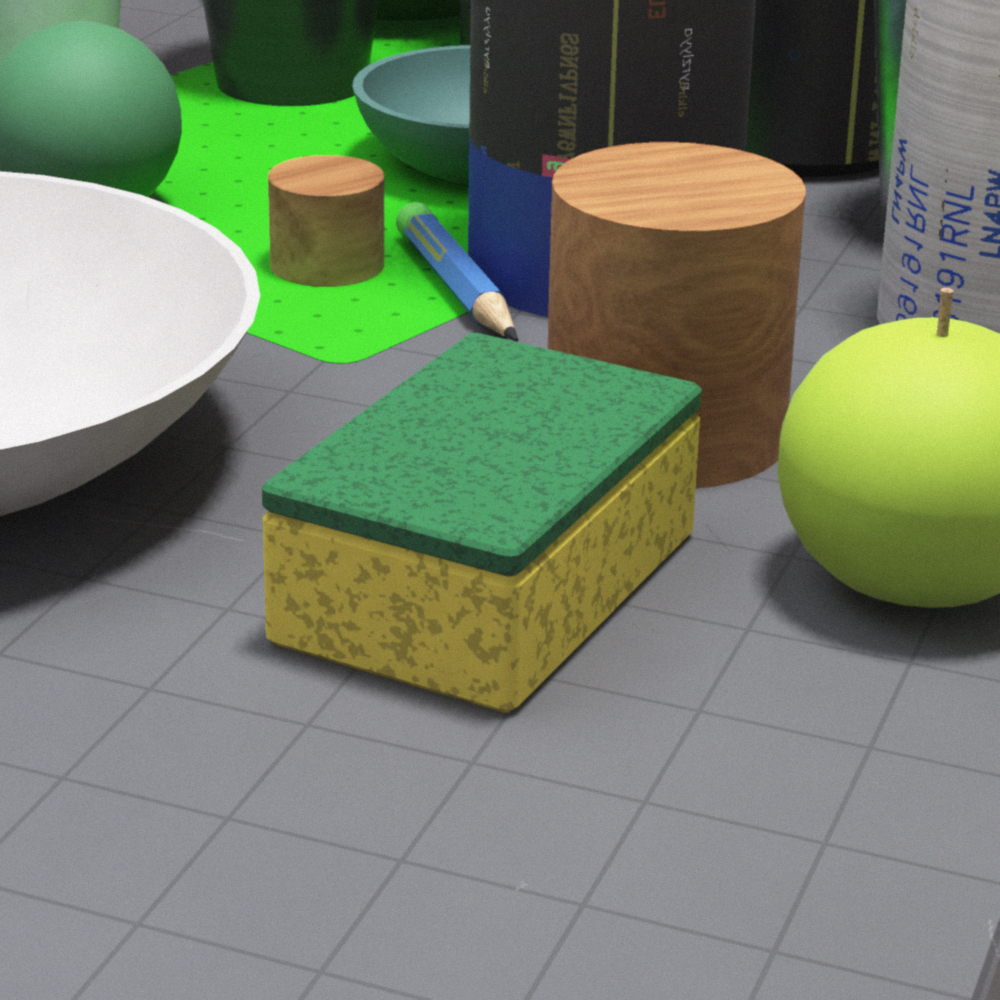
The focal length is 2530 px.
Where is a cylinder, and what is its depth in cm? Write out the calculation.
Position in the image: (326, 220)
Edges: (269, 221), (383, 220)
Apparent size = √((383 − 269)² + (221 − 220)²) = 114 px
Real size ≈ 3.1 cm
Depth = focal length × real size / apparent size = 2530 × 3.1 / 114 = 68.8 cm
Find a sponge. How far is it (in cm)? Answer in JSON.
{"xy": [480, 518], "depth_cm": 50.0}
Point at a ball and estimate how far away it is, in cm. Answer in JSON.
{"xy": [88, 108], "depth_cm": 70.6}
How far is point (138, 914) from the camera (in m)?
0.445
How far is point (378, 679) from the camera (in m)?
0.517
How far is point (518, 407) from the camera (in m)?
0.545
